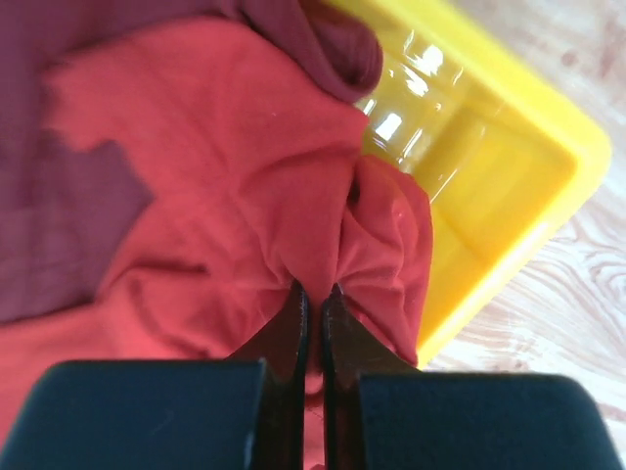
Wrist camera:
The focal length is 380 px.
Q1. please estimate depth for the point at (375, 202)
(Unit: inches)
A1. 5.4 in

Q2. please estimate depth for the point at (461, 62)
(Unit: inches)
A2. 4.6 in

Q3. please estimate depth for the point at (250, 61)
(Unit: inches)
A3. 5.4 in

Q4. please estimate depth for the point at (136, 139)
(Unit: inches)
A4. 5.7 in

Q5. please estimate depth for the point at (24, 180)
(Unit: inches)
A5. 5.7 in

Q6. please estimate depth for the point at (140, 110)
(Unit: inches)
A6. 5.4 in

